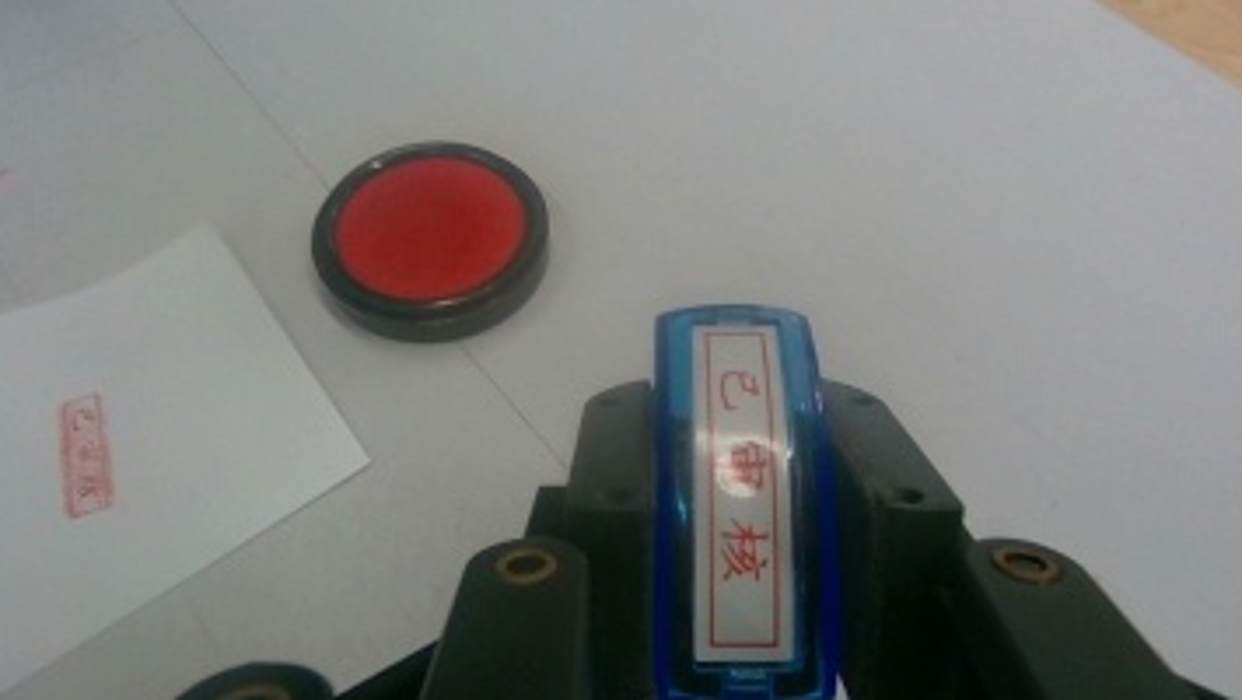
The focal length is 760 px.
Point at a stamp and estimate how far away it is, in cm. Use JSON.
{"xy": [85, 470], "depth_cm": 19.6}
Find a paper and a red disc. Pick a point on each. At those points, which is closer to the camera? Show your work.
Paper: pixel (134, 428), depth ≈ 20.3 cm
Red disc: pixel (432, 225), depth ≈ 22.6 cm
Compare the depths: 20.3 < 22.6
Closer to the camera: paper
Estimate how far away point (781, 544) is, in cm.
8.2
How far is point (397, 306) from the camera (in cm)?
21.1
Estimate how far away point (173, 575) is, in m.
0.185
